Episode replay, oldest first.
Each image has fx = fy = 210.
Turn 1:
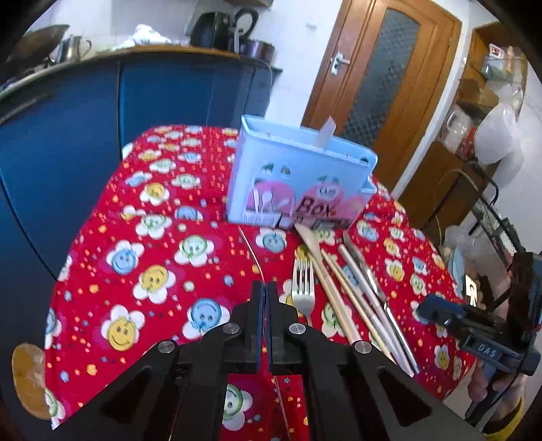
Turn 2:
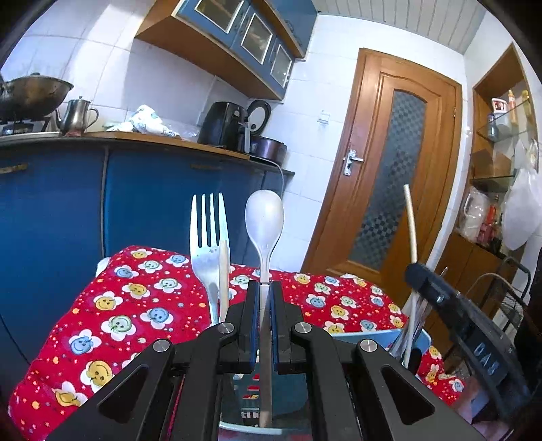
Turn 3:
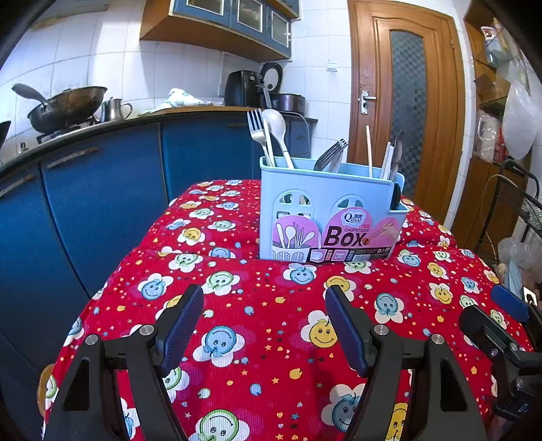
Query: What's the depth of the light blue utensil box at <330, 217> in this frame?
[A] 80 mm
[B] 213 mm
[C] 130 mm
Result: B
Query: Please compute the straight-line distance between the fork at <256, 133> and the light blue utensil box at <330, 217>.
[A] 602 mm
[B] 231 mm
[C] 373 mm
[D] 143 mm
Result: D
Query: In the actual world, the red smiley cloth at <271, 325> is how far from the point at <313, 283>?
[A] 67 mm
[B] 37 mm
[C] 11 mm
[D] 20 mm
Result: A
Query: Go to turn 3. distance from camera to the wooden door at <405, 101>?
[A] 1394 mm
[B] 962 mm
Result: B
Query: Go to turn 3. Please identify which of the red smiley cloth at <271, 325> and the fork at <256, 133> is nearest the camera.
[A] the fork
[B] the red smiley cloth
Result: B
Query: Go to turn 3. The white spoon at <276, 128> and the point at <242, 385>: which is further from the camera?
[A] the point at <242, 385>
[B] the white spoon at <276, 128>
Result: B
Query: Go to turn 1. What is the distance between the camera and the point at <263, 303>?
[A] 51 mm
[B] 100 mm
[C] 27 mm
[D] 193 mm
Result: B
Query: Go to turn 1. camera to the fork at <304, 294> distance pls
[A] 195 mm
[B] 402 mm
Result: A
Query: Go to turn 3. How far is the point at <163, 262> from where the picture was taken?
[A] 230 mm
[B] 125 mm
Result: A
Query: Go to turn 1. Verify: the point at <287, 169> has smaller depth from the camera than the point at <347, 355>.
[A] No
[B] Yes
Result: A
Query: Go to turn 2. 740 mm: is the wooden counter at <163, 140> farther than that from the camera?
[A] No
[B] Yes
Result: A
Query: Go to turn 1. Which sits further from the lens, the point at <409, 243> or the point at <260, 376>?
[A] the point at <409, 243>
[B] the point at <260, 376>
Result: A
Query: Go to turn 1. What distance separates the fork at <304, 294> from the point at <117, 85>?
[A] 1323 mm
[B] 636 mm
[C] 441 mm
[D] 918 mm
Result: B
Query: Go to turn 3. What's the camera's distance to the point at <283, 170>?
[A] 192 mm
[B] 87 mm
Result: A
